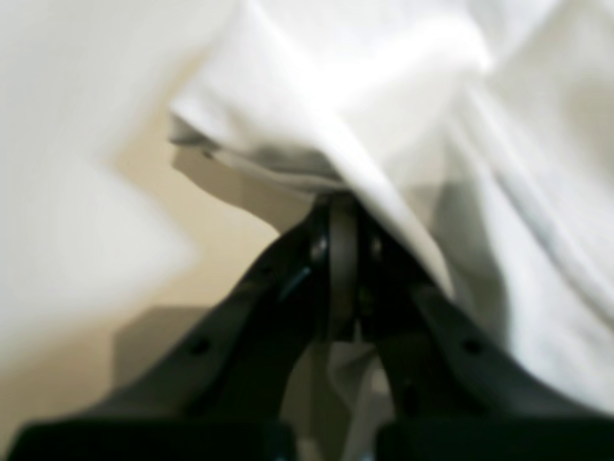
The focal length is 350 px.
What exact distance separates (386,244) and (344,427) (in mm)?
67

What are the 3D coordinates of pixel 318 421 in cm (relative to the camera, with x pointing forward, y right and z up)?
(11.5, 0.4, -6.4)

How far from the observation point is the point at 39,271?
115 mm

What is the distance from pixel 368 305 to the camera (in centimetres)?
9.7

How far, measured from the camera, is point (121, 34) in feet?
0.389

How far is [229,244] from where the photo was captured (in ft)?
0.395

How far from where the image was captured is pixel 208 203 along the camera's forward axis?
0.394 ft

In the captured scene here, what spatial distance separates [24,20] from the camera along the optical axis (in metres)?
0.115

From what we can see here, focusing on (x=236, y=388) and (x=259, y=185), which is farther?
(x=259, y=185)

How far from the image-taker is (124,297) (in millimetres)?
117

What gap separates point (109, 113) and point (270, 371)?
0.316 ft

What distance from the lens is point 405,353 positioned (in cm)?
7.6

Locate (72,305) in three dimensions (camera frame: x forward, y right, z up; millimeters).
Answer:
(116, -73, -23)

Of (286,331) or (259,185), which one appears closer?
(286,331)

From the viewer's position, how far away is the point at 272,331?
0.264ft

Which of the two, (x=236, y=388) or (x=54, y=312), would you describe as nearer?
(x=236, y=388)

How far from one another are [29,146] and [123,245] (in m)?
0.041

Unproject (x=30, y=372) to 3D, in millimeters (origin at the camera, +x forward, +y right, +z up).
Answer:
(115, -85, -44)

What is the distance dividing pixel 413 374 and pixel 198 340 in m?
0.044

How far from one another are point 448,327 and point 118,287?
102 mm

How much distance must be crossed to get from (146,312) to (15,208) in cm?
5.0
